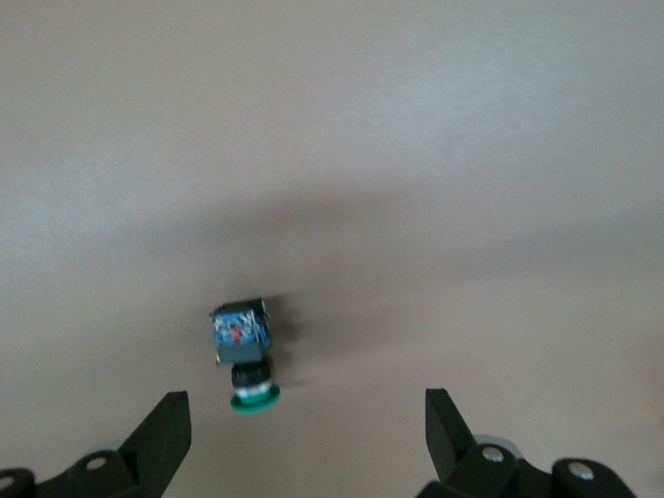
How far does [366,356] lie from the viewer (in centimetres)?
31.2

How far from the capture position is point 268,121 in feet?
0.918

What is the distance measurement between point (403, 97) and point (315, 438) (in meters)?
0.274

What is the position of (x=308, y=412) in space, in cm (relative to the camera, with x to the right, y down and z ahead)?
(-2.1, 13.3, 32.8)

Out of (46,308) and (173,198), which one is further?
(46,308)

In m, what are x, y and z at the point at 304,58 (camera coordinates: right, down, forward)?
(-0.020, -0.129, 0.268)

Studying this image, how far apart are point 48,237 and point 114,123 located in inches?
4.29

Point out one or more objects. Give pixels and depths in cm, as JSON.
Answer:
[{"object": "button", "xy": [243, 353], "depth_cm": 29.2}]

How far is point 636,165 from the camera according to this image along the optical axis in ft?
0.861

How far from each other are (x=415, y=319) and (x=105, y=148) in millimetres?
264

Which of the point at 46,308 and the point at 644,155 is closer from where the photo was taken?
the point at 644,155

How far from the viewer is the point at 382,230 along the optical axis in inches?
11.38

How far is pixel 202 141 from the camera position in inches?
11.32

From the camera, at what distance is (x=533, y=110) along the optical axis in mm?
261

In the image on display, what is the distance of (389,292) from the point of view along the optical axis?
0.299 metres

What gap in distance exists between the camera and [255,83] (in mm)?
275

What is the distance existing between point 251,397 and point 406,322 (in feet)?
0.422

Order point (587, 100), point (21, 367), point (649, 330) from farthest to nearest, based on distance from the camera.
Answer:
point (21, 367) → point (649, 330) → point (587, 100)
